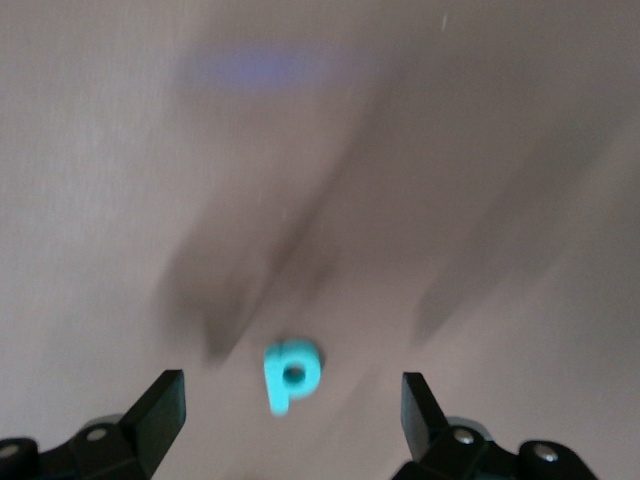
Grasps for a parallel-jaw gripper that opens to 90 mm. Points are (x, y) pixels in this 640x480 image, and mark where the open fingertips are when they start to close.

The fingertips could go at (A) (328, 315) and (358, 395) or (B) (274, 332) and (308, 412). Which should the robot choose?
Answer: B

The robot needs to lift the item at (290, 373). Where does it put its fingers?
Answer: [[242, 382], [342, 370]]

